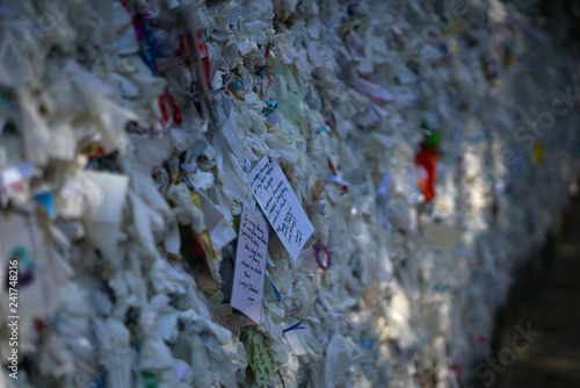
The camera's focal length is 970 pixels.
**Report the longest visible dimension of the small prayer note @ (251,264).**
107 millimetres

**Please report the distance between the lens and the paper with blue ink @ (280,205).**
1035 millimetres

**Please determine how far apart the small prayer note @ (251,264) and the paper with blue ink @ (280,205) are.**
89 millimetres

